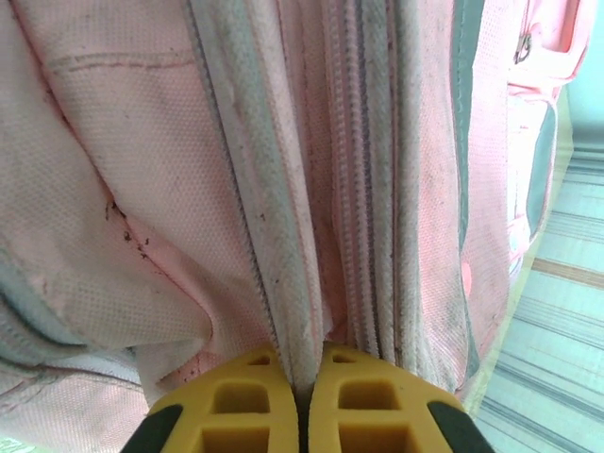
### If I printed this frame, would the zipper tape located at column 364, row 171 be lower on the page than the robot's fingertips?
No

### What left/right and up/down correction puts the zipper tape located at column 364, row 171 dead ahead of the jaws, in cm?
Right by 1.2 cm and up by 5.0 cm

